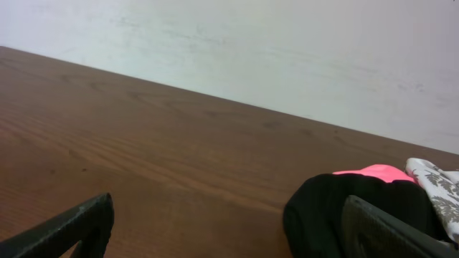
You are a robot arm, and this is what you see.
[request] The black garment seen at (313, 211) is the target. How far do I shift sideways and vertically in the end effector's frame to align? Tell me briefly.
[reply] It's 0.102m to the right and 0.135m down.
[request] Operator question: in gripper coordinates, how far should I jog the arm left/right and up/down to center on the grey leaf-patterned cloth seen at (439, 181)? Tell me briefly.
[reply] It's 0.277m to the right and 0.119m down.
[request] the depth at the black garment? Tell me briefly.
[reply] Measured from the camera, the black garment is 0.277m away.
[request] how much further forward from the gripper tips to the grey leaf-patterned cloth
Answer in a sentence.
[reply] The along-axis distance from the fingertips to the grey leaf-patterned cloth works out to 0.177m.
